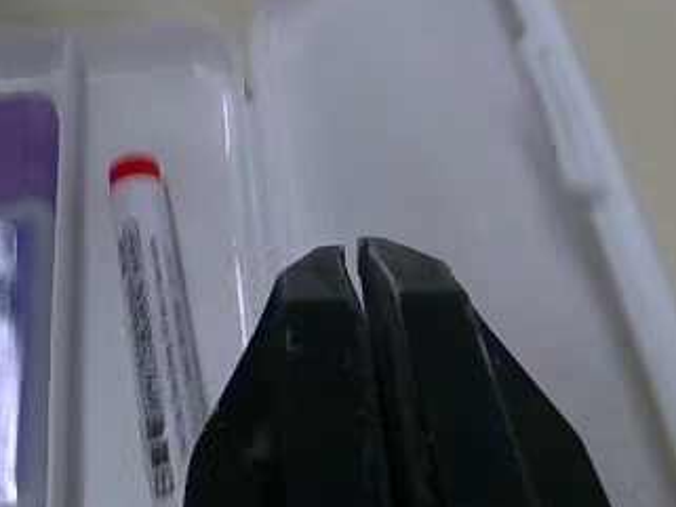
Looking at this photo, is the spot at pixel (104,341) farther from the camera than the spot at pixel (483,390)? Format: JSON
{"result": true}
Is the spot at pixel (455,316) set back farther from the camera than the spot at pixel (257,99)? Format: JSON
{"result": false}
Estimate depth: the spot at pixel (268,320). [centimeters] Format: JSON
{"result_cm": 7.9}
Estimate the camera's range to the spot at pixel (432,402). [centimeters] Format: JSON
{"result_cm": 6.8}
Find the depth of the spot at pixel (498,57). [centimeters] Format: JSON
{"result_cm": 12.6}
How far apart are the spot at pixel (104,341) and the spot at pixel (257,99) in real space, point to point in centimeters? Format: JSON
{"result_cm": 7.5}
